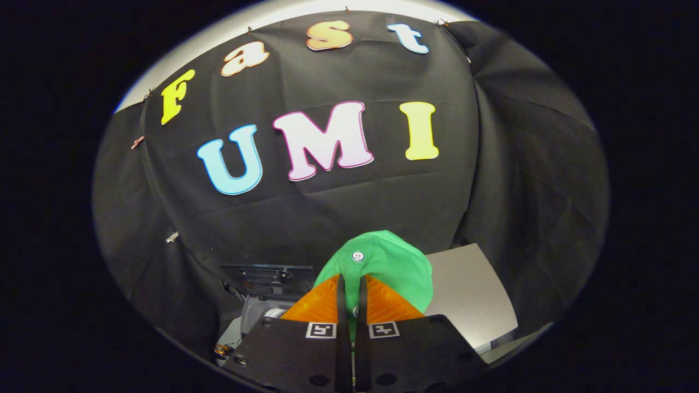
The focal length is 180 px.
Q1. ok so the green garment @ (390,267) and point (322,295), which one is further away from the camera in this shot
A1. The green garment @ (390,267) is the more distant one.

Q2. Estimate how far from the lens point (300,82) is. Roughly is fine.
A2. It's 19 inches away.

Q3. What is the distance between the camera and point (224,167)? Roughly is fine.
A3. 24 inches, roughly.

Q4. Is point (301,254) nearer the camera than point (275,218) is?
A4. Nope

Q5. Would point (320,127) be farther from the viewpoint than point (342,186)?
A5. Nope

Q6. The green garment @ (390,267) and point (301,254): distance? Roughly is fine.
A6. Best guess: 32 inches.

